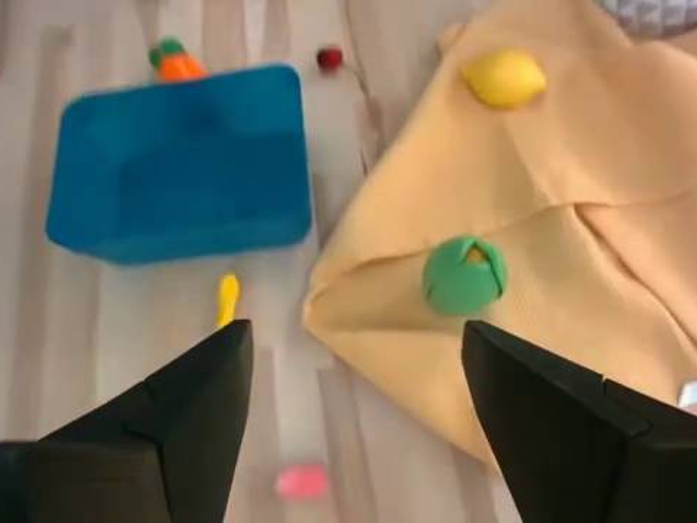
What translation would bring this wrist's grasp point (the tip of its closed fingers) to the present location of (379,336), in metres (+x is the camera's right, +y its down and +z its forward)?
(0.015, 0.031, 0.207)

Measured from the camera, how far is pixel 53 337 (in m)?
0.347

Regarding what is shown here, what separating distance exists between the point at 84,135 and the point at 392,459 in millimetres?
329

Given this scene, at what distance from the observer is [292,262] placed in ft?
1.171

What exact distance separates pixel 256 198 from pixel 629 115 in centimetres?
28.9

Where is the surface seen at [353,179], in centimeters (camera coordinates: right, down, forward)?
(0.4, -6.6, 38.1)

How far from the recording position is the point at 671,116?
0.334 meters

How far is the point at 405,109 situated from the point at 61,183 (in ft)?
0.890

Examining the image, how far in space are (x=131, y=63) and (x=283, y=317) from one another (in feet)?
0.970

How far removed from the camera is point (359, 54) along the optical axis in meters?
0.422

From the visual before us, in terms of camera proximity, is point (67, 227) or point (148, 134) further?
point (148, 134)

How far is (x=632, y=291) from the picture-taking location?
325 millimetres

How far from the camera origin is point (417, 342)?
317 millimetres

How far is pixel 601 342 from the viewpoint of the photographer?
323 millimetres

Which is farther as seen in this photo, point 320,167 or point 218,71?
point 218,71

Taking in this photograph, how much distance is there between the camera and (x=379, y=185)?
1.176ft

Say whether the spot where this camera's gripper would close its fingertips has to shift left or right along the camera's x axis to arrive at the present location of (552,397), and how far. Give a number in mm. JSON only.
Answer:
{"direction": "right", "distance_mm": 26}

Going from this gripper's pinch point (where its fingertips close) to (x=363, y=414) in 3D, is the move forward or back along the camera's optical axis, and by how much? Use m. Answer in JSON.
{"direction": "forward", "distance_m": 0.209}

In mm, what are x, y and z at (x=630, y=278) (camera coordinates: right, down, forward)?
(193, 11, 331)

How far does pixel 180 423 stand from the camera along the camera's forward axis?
6.4 cm

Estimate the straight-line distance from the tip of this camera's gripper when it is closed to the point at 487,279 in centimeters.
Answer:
17.1

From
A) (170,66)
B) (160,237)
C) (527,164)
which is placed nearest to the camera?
(160,237)

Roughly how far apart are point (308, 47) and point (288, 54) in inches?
0.78

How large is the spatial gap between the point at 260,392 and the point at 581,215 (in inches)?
10.26

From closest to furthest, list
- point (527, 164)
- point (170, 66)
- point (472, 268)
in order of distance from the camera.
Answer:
point (472, 268) → point (527, 164) → point (170, 66)

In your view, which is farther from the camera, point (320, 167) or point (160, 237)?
point (320, 167)

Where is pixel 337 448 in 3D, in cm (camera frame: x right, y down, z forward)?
(-0.7, 12.3, 31.3)
